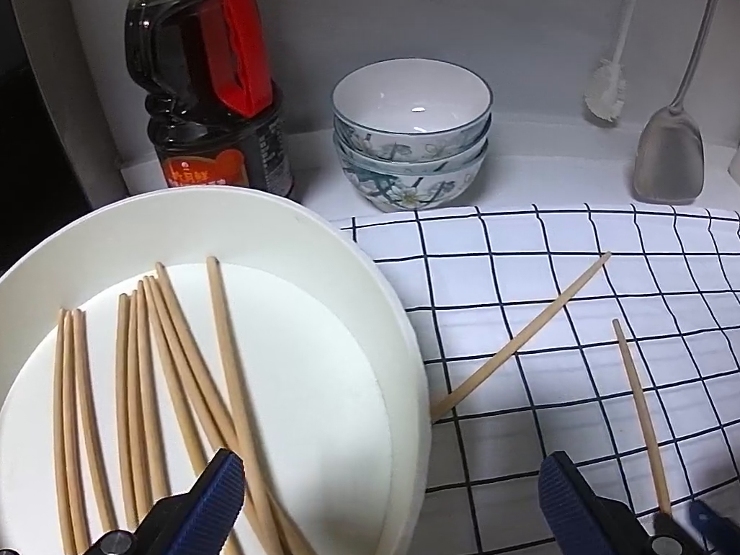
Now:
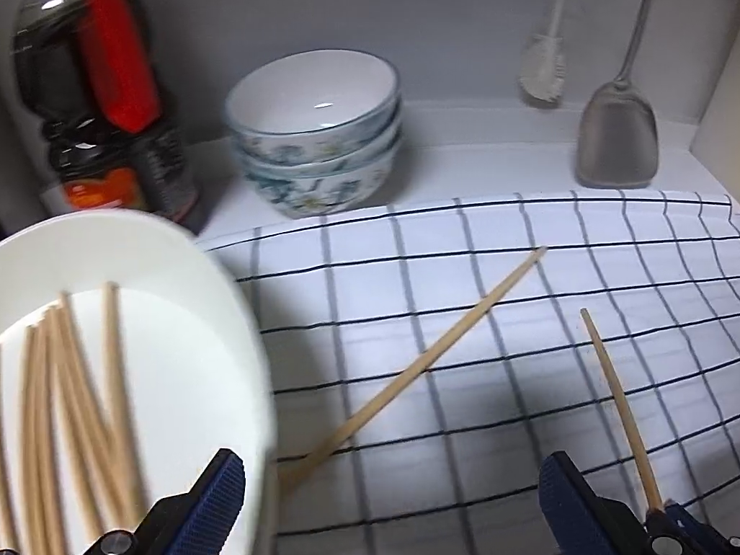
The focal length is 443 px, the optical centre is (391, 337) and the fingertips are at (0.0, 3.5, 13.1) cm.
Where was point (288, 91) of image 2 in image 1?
[388, 94]
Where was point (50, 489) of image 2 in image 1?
[152, 449]
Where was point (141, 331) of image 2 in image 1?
[249, 305]
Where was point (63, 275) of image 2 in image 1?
[165, 246]
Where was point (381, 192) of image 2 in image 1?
[466, 193]
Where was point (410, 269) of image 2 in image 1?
[496, 265]
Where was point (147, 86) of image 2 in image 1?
[264, 74]
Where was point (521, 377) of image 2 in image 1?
[593, 364]
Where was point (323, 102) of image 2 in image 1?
[418, 107]
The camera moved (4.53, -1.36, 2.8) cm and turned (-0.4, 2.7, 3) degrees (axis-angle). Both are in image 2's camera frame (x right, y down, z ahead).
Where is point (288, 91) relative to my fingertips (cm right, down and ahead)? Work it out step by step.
In image 1: (388, 94)
Lens distortion: too large to triangulate
Estimated depth ≈ 26.9 cm
Right of the camera ≈ -7.2 cm
Down from the camera ≈ -17.2 cm
Offset = (right, down, depth) - fingertips = (-7.2, -17.2, 26.9) - (0.0, 3.5, 13.1) = (-7.2, -20.7, 13.8) cm
Between the fingers? no
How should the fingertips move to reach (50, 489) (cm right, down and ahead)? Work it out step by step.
In image 1: (152, 449)
Lens distortion: too large to triangulate
Estimated depth ≈ 16.7 cm
Right of the camera ≈ -17.6 cm
Down from the camera ≈ 7.8 cm
Offset = (right, down, depth) - fingertips = (-17.6, 7.8, 16.7) - (0.0, 3.5, 13.1) = (-17.6, 4.3, 3.6) cm
Between the fingers? no
